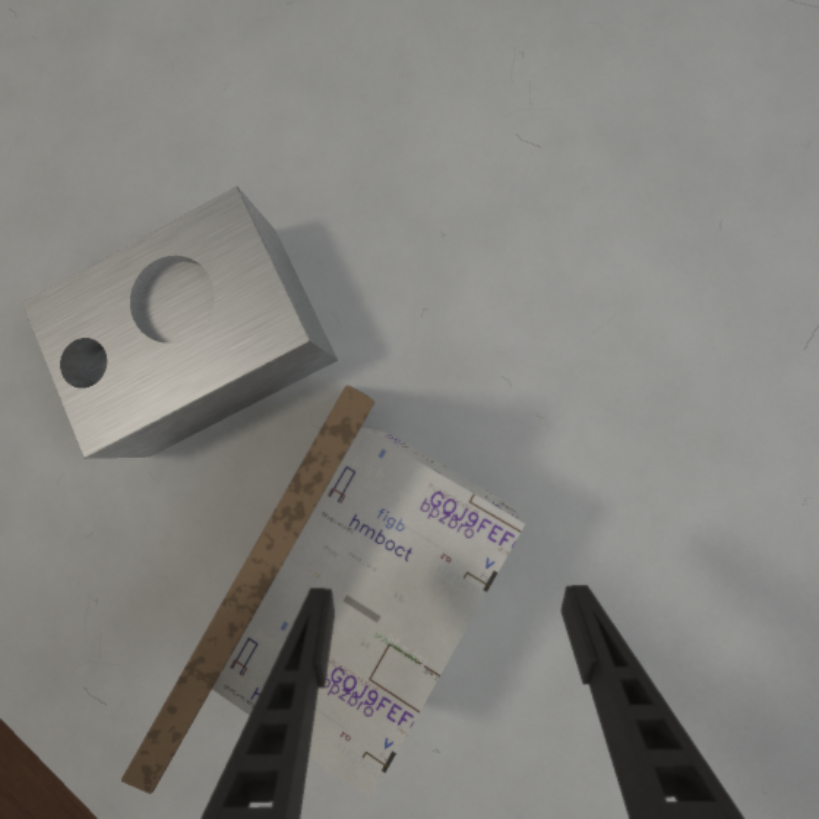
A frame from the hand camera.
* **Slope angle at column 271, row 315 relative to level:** 0°
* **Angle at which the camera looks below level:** 82°
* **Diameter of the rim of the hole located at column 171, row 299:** 1.6 inches
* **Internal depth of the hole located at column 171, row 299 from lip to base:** 0.3 inches
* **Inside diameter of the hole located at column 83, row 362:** 0.9 inches
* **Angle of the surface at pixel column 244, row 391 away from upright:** 0°
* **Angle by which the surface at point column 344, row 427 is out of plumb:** 76°
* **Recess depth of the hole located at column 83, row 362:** 0.7 inches
